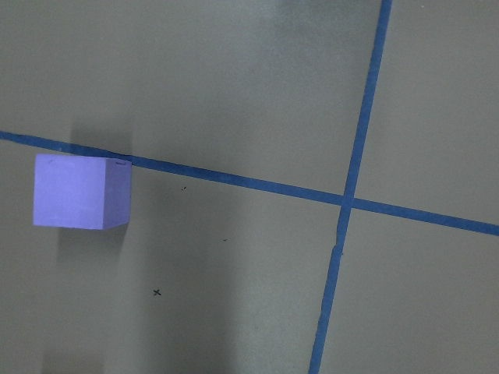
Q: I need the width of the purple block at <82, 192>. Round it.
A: 3 inches
